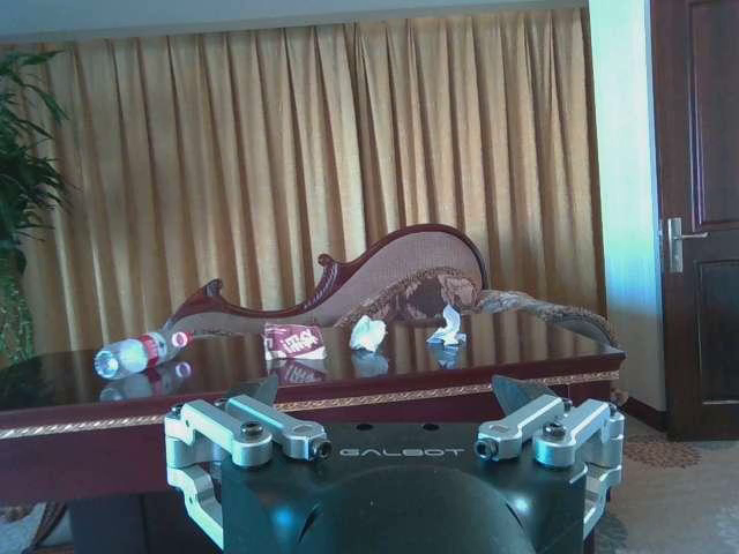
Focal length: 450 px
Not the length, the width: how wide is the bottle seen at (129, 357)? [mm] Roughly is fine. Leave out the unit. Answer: 61
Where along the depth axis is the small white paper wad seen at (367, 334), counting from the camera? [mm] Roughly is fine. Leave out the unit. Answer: 840
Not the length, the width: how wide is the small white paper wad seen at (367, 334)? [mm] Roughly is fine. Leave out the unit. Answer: 60
